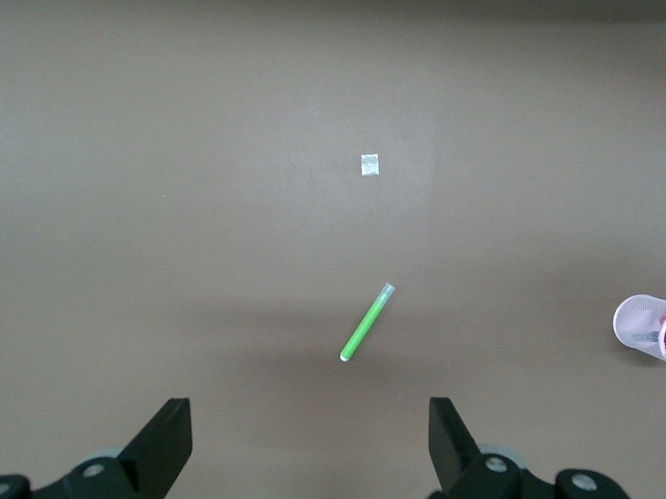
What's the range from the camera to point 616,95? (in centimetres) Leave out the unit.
56.7
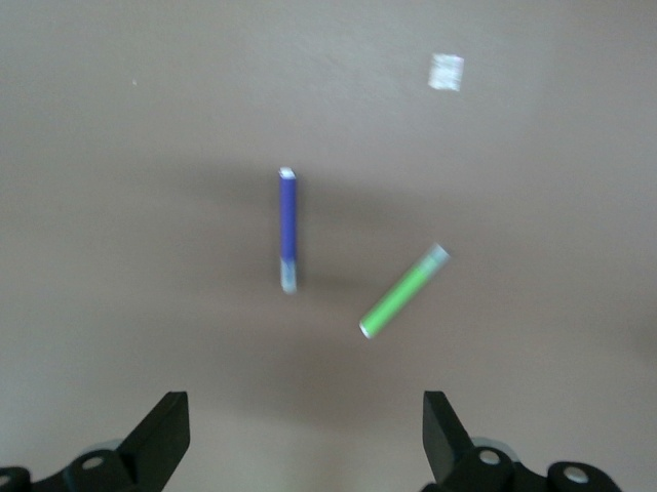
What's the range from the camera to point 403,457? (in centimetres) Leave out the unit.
52.8
